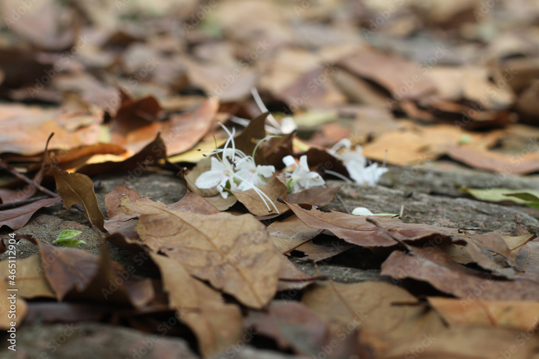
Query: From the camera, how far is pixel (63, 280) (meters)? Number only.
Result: 0.202
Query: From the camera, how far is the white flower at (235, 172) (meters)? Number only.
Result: 0.286
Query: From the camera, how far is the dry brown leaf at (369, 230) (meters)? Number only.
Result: 0.236
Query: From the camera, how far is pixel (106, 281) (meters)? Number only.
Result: 0.187
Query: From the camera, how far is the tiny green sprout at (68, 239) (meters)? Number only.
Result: 0.242
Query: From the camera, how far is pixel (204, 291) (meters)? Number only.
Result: 0.201
